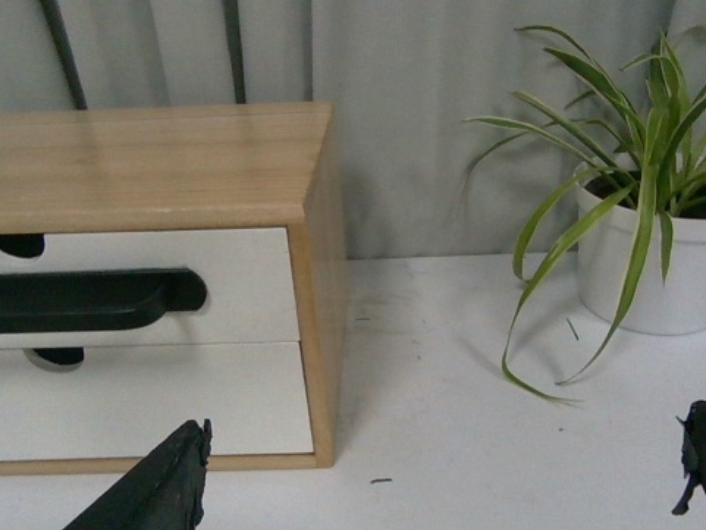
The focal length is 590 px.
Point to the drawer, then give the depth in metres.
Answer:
[247, 265], 0.348 metres

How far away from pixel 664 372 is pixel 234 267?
0.406 metres

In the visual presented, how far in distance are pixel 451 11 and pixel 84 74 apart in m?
0.365

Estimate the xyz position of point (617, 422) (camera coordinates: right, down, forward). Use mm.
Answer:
(218, 130, 467)

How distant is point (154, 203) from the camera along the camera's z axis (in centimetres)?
34.5

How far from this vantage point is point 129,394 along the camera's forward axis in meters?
0.402

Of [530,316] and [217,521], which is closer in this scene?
[217,521]

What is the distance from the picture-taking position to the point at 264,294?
0.357 metres

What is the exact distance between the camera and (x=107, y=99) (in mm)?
608

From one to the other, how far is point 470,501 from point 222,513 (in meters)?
0.176

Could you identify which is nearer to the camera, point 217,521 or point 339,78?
point 217,521

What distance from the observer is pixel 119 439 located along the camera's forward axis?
425 mm

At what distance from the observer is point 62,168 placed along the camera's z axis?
41.7cm

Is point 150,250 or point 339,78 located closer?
point 150,250

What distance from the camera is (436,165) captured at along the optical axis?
66.5 cm

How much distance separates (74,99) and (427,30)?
36.9 cm

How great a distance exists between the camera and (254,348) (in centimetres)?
37.8

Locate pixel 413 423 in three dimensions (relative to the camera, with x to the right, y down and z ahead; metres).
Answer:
(0.050, 0.132, 0.479)
